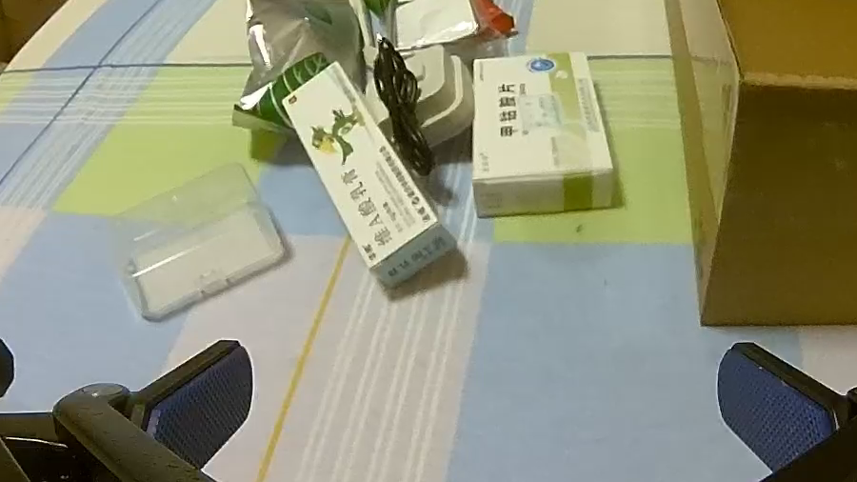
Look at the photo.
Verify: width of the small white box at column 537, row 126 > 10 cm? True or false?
False.
